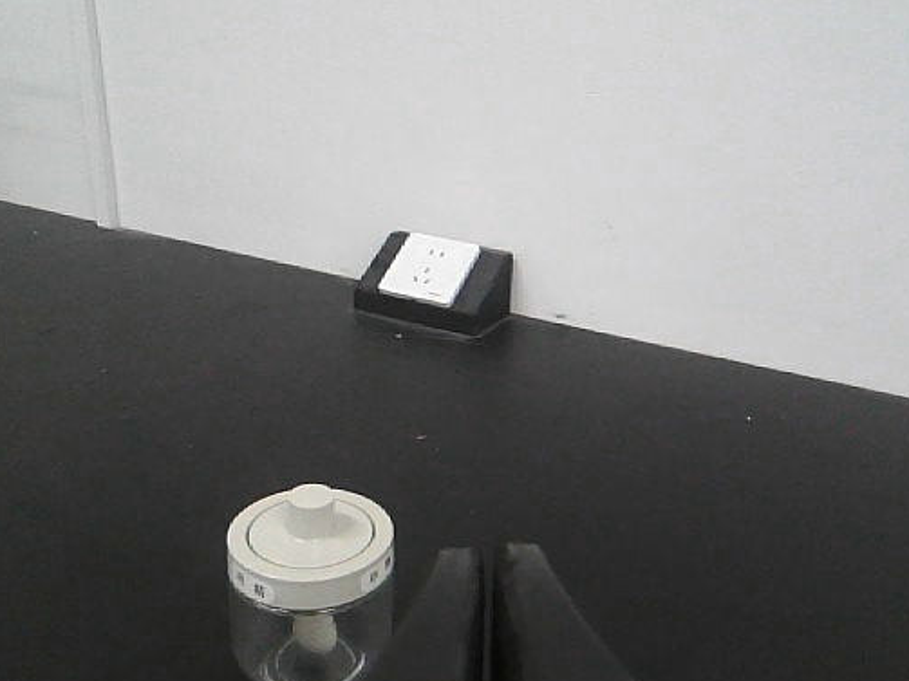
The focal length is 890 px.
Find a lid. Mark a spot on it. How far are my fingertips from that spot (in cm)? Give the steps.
Where the fingertips would meet: at (485, 612), depth ≈ 12.0 cm
Lid: at (309, 546), depth ≈ 42.6 cm
Forward = object depth - fingertip depth = 42.6 - 12.0 = 30.6 cm
Right of the fingertips ≈ -8.4 cm
Down from the fingertips ≈ 4.5 cm
Total distance = √(forward² + right² + down²) = √(30.6² + (-8.4)² + 4.5²) = 32.0 cm
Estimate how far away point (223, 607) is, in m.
0.51
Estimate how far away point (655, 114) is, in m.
0.82
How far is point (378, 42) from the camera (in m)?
0.92
